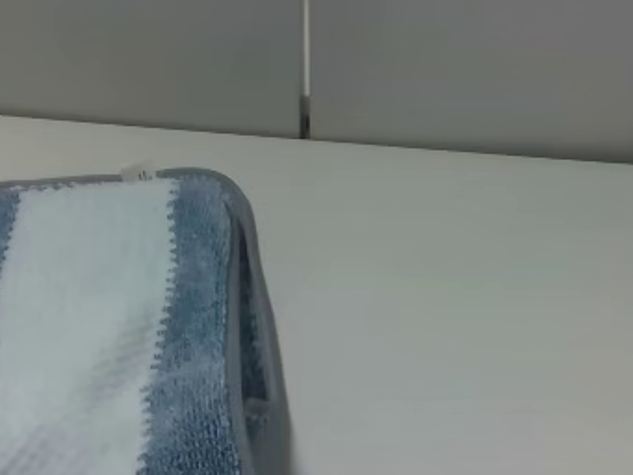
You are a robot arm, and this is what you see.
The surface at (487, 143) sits 69.3 centimeters from the camera.
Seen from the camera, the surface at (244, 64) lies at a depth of 67.2 centimeters.
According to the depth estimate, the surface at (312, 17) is 64.1 centimeters from the camera.
